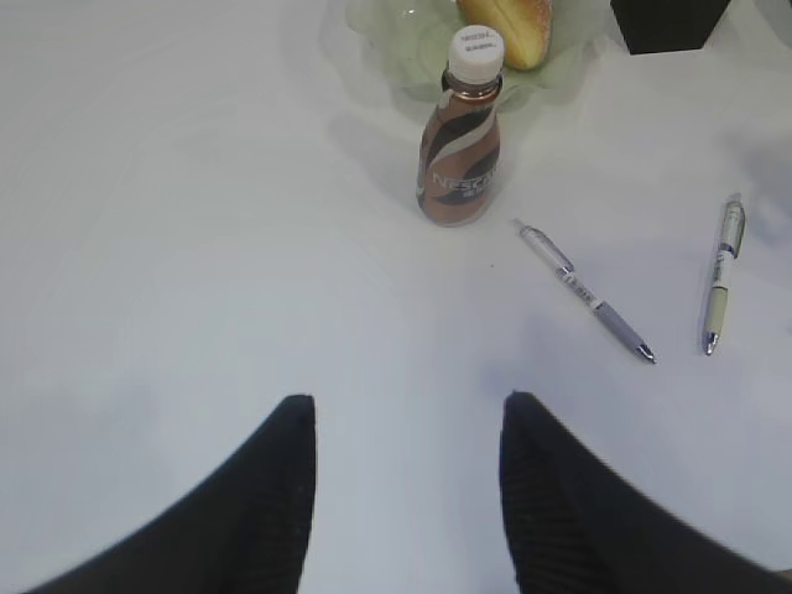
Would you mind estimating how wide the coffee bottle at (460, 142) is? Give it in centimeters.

Approximately 4.6 cm.

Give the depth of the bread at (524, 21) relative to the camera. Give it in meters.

Looks like 0.513 m.

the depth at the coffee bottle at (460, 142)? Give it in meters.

The camera is 0.397 m from the coffee bottle at (460, 142).

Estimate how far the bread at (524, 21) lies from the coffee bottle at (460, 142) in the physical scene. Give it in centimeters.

Estimated: 18.3 cm.

